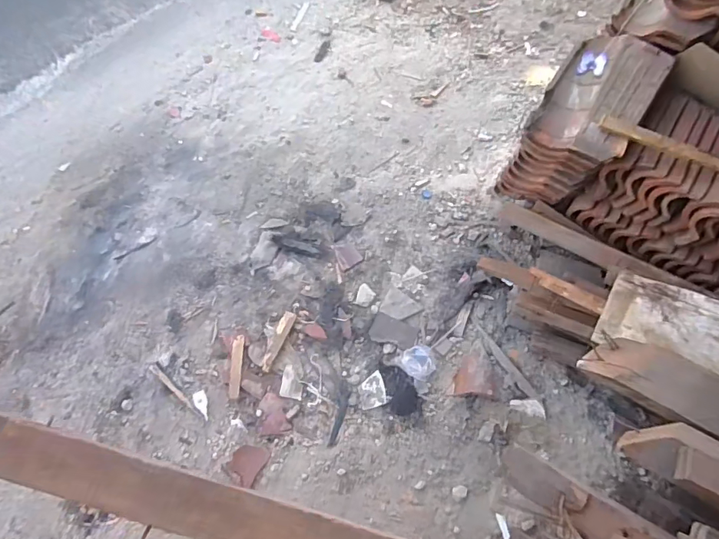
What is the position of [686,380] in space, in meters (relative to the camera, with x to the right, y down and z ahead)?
(0.674, 0.229, 0.990)

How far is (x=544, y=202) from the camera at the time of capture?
1502 mm

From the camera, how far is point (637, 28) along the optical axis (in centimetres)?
120.6

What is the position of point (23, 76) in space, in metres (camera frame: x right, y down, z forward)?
(-1.392, -0.800, 1.990)

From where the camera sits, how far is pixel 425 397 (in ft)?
4.56

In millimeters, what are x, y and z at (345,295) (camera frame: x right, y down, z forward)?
(-45, 85, 1534)

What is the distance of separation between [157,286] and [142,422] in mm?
410

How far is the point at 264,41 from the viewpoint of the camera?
2023 mm

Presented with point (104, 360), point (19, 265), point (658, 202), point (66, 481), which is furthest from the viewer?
point (19, 265)

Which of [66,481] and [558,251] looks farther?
[558,251]

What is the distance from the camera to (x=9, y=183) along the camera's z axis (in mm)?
1704

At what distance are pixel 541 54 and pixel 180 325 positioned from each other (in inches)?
68.75

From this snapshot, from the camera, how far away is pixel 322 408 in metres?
1.39

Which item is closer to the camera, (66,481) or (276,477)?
(66,481)

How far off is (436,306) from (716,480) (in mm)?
835

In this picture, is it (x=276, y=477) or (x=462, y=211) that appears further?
(x=462, y=211)

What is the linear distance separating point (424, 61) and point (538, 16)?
562mm

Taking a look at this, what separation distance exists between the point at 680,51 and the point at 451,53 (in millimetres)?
975

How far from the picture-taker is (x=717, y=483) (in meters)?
0.79

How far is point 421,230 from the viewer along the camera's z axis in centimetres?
164.0

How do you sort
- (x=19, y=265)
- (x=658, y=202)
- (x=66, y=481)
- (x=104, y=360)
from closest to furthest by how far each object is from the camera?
(x=66, y=481) < (x=658, y=202) < (x=104, y=360) < (x=19, y=265)

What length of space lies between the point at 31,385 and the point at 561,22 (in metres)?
2.39

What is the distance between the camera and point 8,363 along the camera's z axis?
1432 mm
